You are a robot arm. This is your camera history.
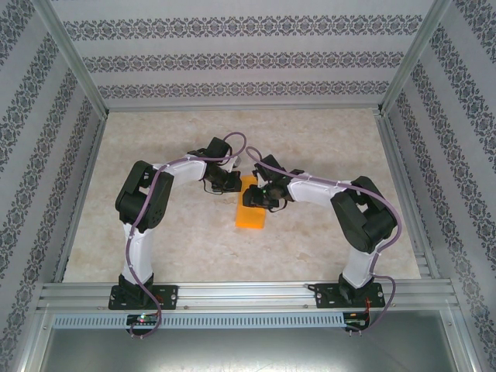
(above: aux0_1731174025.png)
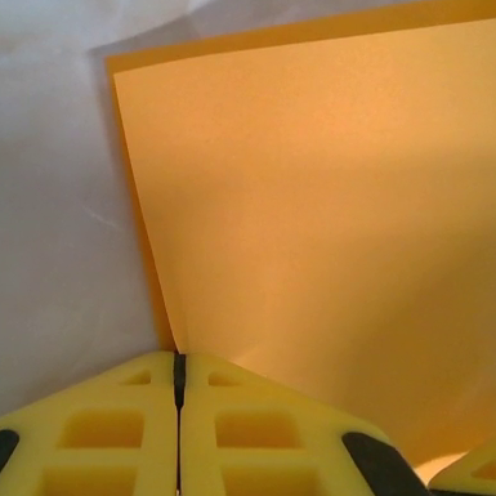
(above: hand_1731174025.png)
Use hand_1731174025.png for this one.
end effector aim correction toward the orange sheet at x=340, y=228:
Right 33 millimeters and up 19 millimeters
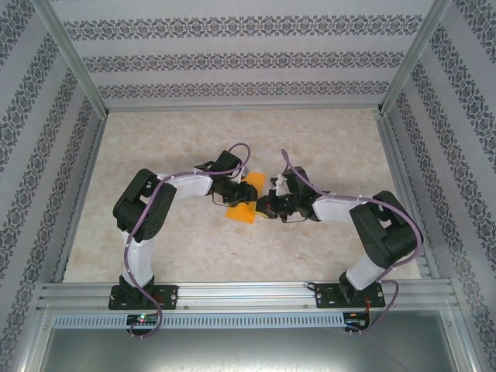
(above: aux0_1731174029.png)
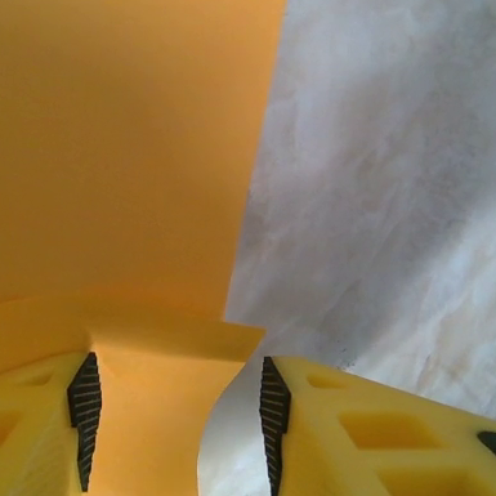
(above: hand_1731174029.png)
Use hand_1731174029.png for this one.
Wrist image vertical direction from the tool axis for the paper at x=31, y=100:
Up
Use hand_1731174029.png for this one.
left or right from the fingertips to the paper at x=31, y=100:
Left
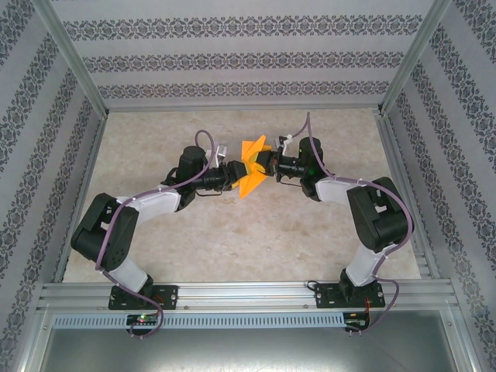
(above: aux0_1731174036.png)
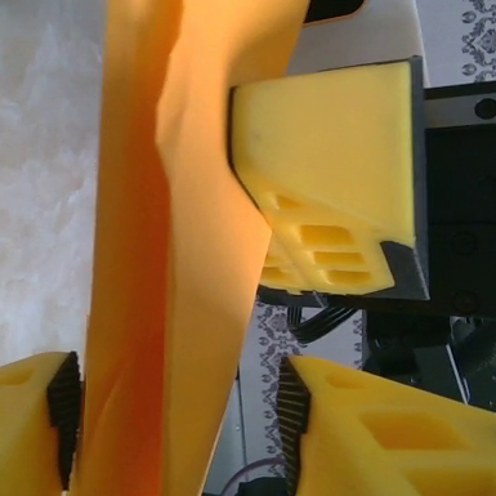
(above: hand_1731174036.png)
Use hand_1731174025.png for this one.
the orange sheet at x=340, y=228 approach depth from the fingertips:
23 millimeters
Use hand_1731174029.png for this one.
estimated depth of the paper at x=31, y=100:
73 millimeters
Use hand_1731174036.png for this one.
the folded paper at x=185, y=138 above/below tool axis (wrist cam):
Up 48 millimeters
